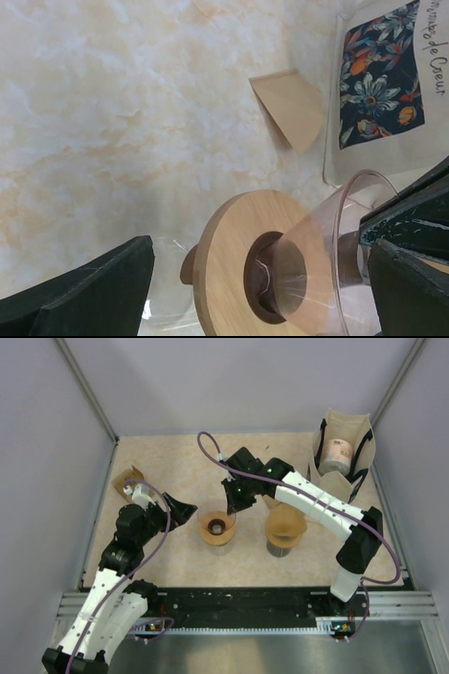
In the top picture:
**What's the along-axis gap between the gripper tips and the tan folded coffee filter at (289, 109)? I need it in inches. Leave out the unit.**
13.1

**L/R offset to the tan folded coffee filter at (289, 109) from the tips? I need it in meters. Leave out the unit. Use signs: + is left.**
-0.041

